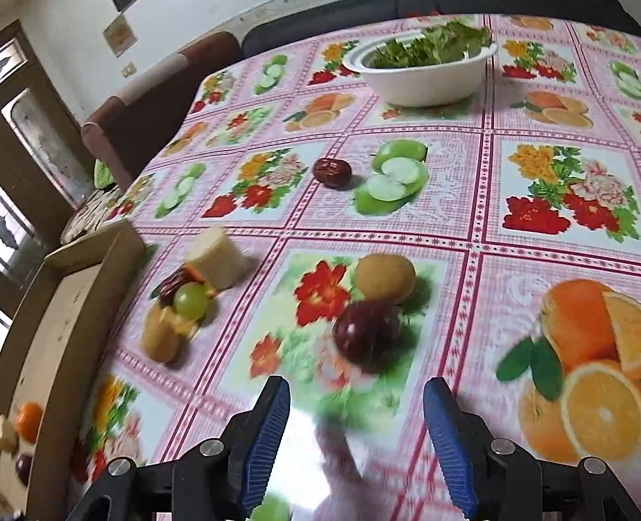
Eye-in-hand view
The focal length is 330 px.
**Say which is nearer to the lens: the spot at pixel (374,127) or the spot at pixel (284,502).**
Between the spot at pixel (374,127) and the spot at pixel (284,502), the one closer to the camera is the spot at pixel (284,502).

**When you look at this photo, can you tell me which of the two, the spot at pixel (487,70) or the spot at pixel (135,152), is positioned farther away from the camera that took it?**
When the spot at pixel (487,70) and the spot at pixel (135,152) are compared by camera distance, the farther is the spot at pixel (135,152).

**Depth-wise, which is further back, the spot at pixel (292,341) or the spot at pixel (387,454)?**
Ranking the spot at pixel (292,341) and the spot at pixel (387,454) by depth, the farther comes out as the spot at pixel (292,341).

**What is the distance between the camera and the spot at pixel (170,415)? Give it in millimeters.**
From where the picture was taken, the spot at pixel (170,415) is about 160 millimeters away.

